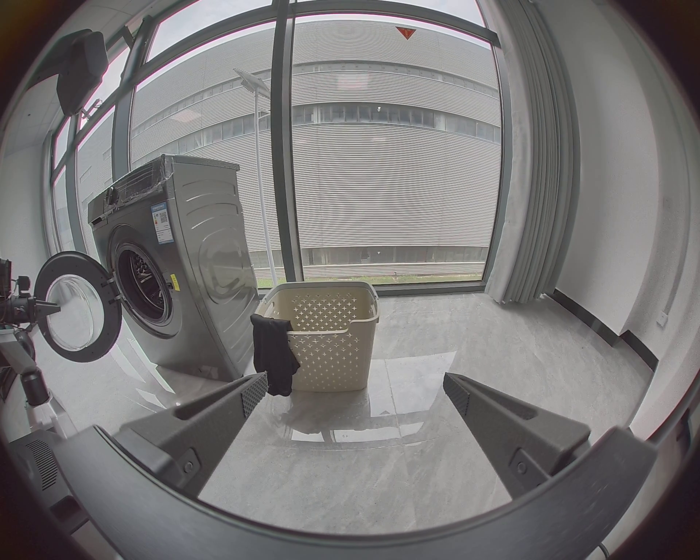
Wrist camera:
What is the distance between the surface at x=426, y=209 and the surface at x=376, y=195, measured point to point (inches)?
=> 13.4
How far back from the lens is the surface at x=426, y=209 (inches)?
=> 44.7
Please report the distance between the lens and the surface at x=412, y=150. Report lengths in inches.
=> 38.5
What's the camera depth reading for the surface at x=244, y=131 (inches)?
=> 32.8
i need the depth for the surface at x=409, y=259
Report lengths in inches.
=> 50.3
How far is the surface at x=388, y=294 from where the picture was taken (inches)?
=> 50.9
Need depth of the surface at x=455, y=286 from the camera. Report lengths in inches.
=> 51.4
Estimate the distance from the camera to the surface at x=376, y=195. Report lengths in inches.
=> 43.1
